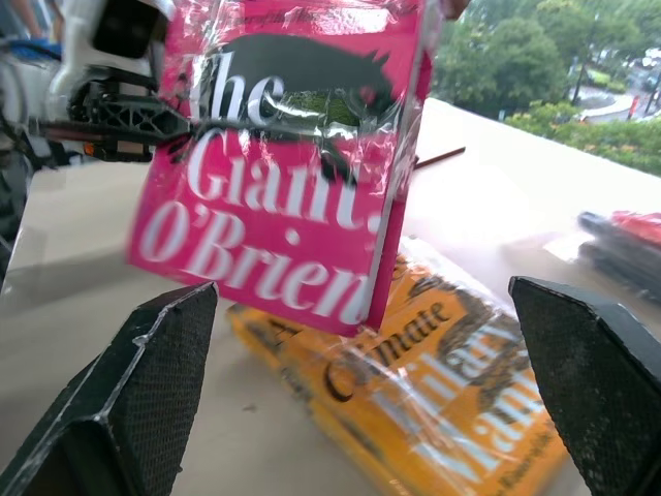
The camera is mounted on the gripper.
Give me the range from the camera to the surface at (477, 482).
17.1 cm
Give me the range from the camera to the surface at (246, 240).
19.3 cm
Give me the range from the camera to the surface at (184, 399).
8.0 cm
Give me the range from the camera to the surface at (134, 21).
23.4 cm
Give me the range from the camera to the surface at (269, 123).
18.7 cm
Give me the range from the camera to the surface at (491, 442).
18.4 cm
